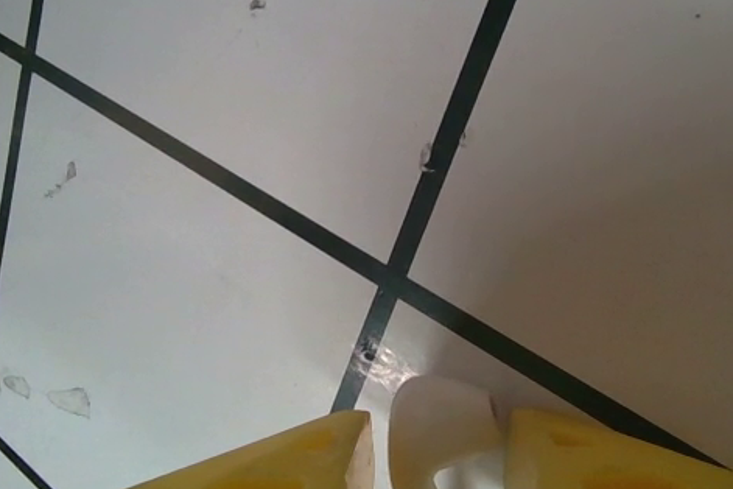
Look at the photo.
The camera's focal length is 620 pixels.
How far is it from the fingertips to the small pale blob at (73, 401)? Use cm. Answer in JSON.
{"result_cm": 9.9}
